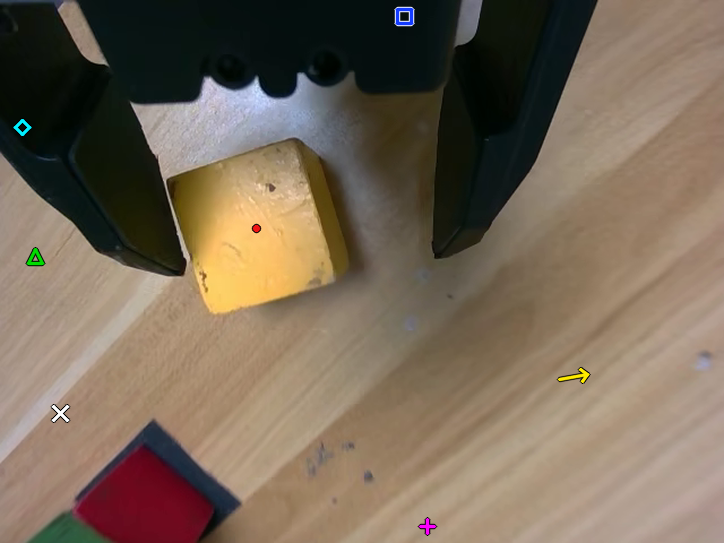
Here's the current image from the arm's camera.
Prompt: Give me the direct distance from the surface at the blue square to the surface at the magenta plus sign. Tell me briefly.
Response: ~18.7 centimeters

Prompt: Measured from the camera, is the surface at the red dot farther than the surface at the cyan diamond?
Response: Yes.

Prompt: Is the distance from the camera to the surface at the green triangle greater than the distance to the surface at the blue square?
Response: Yes.

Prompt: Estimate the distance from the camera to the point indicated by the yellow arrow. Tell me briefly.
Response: 16.3 centimeters or so.

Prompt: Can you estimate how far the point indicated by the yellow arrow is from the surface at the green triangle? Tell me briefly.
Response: Roughly 21.6 centimeters in a straight line.

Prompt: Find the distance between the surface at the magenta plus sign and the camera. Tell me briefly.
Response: Its depth is about 18.1 centimeters.

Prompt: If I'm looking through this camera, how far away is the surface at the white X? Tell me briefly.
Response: Estimated at 18.5 centimeters.

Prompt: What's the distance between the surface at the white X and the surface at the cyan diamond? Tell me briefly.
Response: They're about 16.0 centimeters apart.

